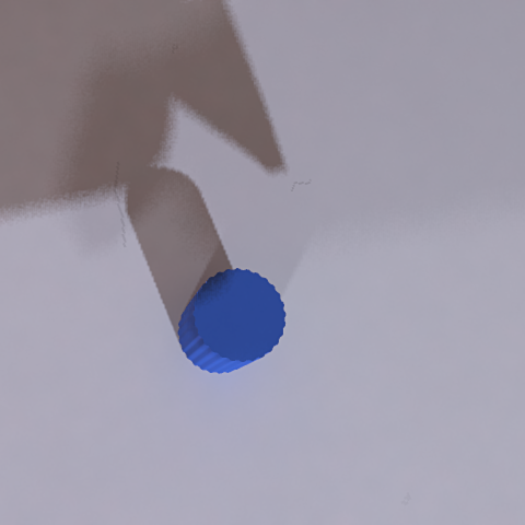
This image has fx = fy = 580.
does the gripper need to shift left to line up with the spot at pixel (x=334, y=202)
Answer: no
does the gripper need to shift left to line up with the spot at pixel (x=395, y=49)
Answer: no
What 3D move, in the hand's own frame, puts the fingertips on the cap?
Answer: left: 0.003 meters, up: 0.005 meters, forward: 0.032 meters
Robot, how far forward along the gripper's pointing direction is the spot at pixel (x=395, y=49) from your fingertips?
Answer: 0.120 meters
